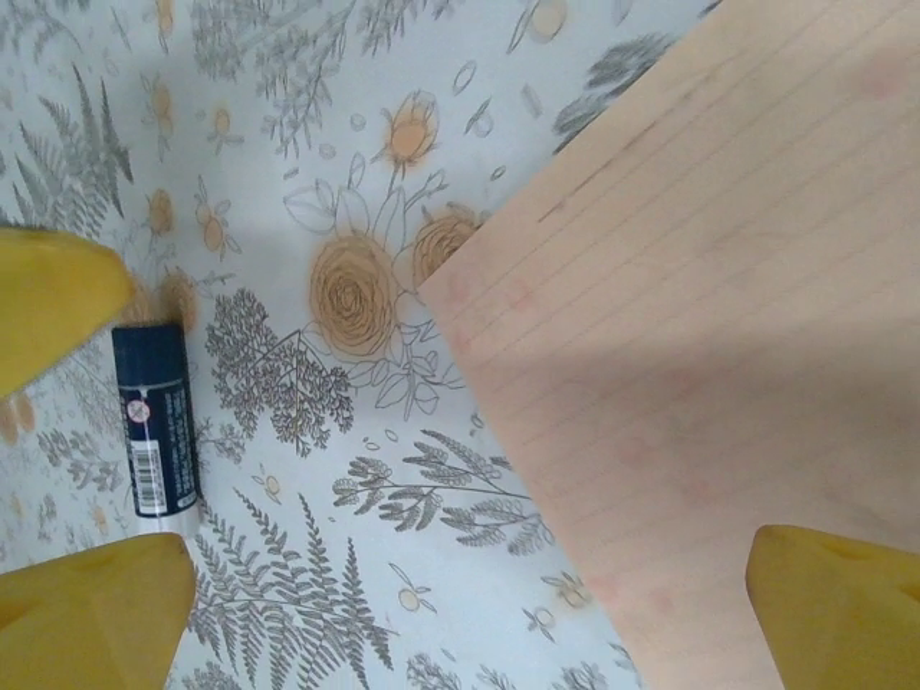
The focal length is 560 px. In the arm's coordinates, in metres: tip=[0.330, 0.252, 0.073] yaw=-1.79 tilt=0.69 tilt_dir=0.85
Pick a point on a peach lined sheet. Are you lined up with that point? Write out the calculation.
Peach lined sheet: at (682, 322)
Spot straight below the gripper: (607, 458)
Offset right in the image ≈ 0.018 m
Offset up in the image ≈ 0.036 m
Image right, in the arm's axes = (cos(yaw), sin(yaw)) = (cos(-1.79), sin(-1.79)) = (-0.217, -0.976)
Image up, in the arm's axes = (-sin(yaw), cos(yaw)) = (0.976, -0.217)
Move = offset right × image right + offset up × image up = 0.018 × (-0.217, -0.976) + 0.036 × (0.976, -0.217) = (0.031, -0.025) m
Goal = tip + move = (0.330, 0.252) + (0.031, -0.025) = (0.361, 0.227) m
Distance to move = √(0.031² + (-0.025)²) = 0.040 m
Lined up (within 0.02 m)? 0.040 ≥ 0.02, so no
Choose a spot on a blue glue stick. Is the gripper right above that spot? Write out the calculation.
Blue glue stick: at (151, 365)
Spot straight below the gripper: (607, 458)
Offset right in the image ≈ -0.186 m
Offset up in the image ≈ 0.012 m
Image right, in the arm's axes = (cos(yaw), sin(yaw)) = (cos(-1.79), sin(-1.79)) = (-0.217, -0.976)
Image up, in the arm's axes = (-sin(yaw), cos(yaw)) = (0.976, -0.217)
Move = offset right × image right + offset up × image up = -0.186 × (-0.217, -0.976) + 0.012 × (0.976, -0.217) = (0.052, 0.179) m
Goal = tip + move = (0.330, 0.252) + (0.052, 0.179) = (0.382, 0.431) m
Distance to move = √(0.052² + 0.179²) = 0.186 m
Lined up (within 0.02 m)? 0.186 ≥ 0.02, so no
